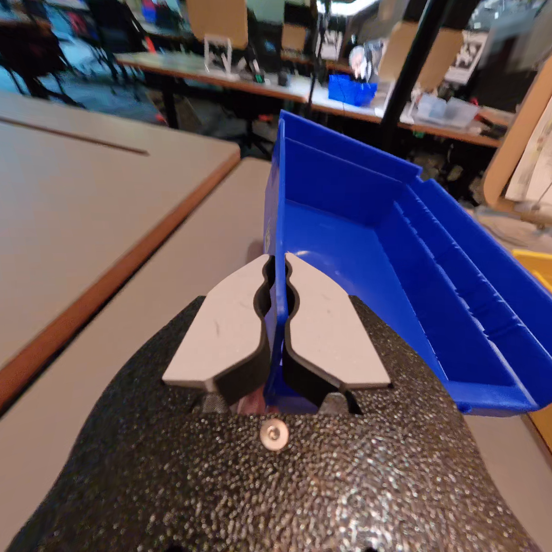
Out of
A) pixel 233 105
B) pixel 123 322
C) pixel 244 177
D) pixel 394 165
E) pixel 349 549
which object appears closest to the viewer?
pixel 349 549

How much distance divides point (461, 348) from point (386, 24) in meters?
2.523

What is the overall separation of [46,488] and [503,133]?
213.0 cm

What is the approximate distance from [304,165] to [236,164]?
335 millimetres

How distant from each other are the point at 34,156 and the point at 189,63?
1738 mm

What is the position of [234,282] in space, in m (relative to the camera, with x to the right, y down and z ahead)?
(-0.018, 0.003, 0.101)

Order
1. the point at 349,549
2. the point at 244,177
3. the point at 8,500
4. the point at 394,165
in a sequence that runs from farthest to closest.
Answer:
the point at 244,177
the point at 394,165
the point at 8,500
the point at 349,549

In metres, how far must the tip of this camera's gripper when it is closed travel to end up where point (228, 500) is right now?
0.114

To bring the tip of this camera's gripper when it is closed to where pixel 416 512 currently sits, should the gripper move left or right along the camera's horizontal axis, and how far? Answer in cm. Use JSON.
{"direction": "right", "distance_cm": 2.4}

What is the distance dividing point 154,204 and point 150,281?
0.145m

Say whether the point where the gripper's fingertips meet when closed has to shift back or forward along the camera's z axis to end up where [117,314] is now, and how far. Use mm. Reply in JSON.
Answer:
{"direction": "forward", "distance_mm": 115}

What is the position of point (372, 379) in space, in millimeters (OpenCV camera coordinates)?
(27, 29, 64)

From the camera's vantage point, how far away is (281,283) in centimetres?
11.2

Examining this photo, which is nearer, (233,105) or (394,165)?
(394,165)

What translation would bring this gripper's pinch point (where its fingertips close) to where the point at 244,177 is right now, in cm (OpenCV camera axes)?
(-7.2, -21.9, 39.5)

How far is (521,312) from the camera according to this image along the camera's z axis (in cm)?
18.0

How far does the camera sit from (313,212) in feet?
1.108

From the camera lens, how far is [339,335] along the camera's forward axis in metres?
0.076

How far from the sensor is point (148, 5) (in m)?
4.052

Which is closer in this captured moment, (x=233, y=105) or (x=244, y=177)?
(x=244, y=177)

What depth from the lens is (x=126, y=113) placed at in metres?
2.880

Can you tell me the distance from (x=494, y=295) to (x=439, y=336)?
60 millimetres

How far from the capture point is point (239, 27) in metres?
1.287

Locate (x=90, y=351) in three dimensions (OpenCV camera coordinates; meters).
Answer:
(-0.182, 0.074, 0.228)

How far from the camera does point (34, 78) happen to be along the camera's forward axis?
84.74 inches

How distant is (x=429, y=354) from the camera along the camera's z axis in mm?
230

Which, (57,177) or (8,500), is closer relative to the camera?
(8,500)
